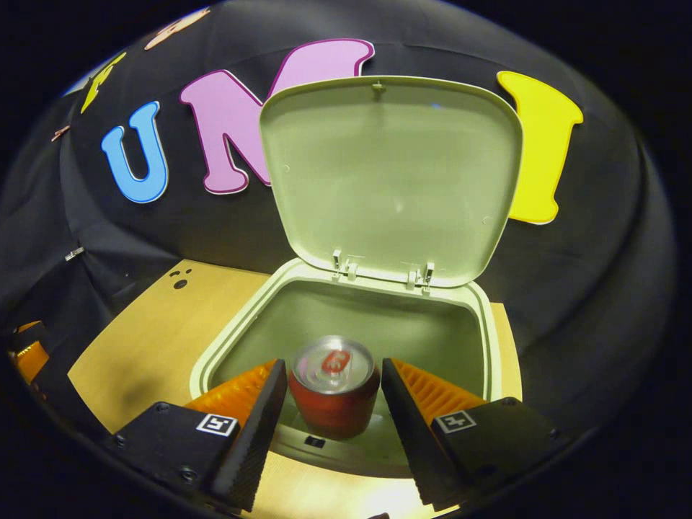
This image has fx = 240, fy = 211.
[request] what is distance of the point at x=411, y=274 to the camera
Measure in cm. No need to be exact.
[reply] Its depth is about 18 centimeters.
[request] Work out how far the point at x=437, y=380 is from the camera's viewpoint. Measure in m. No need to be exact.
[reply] I'd estimate 0.10 meters.
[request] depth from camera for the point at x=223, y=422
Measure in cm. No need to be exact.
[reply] Maybe 6 centimeters.
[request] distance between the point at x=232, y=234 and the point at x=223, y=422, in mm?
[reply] Around 447 millimeters, point to point.
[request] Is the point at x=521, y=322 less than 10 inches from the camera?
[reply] no
